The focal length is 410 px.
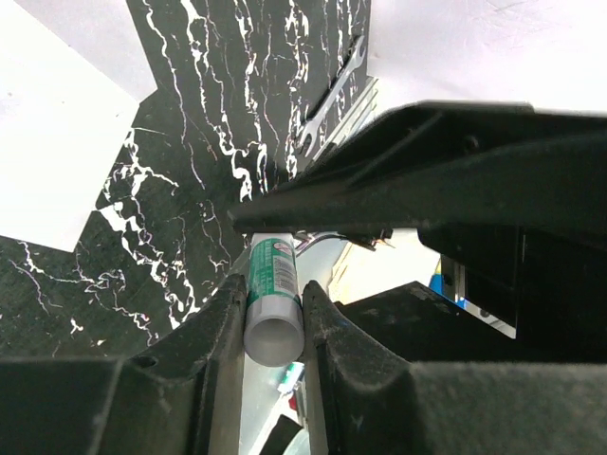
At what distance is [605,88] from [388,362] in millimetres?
718

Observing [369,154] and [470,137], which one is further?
[369,154]

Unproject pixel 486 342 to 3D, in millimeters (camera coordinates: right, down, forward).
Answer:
(61, 39, 140)

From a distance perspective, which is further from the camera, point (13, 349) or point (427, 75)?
point (427, 75)

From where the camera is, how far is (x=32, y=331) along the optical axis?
0.254 m

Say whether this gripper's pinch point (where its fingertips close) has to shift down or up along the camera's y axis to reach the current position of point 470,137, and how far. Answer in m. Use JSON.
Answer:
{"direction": "up", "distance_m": 0.047}

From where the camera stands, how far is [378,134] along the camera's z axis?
153mm

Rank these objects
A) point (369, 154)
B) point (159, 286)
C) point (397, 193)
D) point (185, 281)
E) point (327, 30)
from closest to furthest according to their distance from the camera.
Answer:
point (397, 193)
point (369, 154)
point (159, 286)
point (185, 281)
point (327, 30)

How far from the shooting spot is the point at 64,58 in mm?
219

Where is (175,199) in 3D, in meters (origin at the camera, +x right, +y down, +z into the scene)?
(-0.110, -0.024, 0.349)

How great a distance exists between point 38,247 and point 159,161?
111 mm

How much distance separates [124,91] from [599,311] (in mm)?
272

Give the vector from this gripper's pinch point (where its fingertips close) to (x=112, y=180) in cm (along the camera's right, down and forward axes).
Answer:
(-12.2, -5.2, 12.9)

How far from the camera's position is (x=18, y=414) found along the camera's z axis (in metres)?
0.029

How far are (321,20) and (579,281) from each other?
46.3 cm

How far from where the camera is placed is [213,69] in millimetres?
341

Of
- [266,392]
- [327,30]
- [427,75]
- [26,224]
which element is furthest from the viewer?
[266,392]

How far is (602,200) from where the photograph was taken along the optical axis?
0.091 meters

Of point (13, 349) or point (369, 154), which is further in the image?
point (13, 349)

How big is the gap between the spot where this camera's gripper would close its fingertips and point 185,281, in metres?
0.276

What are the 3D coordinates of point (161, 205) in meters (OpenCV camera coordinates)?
(-0.118, -0.018, 0.334)

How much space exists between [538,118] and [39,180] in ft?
0.798

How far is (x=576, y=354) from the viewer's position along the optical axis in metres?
0.126

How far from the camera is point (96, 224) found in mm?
276

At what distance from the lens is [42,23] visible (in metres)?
0.202

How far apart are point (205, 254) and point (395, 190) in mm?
334

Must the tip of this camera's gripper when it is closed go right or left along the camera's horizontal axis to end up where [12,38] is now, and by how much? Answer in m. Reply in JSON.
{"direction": "left", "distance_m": 0.132}
